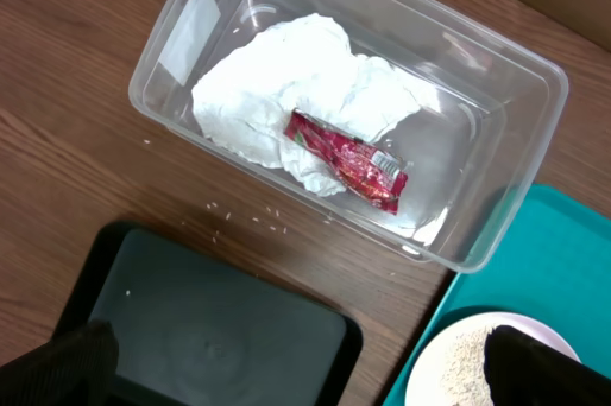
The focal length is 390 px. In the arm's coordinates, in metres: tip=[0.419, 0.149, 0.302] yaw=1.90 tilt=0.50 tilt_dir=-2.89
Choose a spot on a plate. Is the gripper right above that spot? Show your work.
Plate: pixel (424, 385)
Where the gripper would land: (289, 249)
Error right in the image ≈ 0.139 m
Error up in the image ≈ -0.135 m
Image right, in the arm's axes = (cos(yaw), sin(yaw)) = (cos(1.90), sin(1.90)) = (-0.323, 0.946)
Image up, in the arm's axes = (-sin(yaw), cos(yaw)) = (-0.946, -0.323)
Move = error right × image right + error up × image up = 0.139 × (-0.323, 0.946) + (-0.135) × (-0.946, -0.323) = (0.083, 0.175) m
New position = tip + move = (0.419, 0.149) + (0.083, 0.175) = (0.502, 0.324) m
Distance to move = √(0.083² + 0.175²) = 0.194 m
Lined up (within 0.02 m)? 0.194 ≥ 0.02, so no
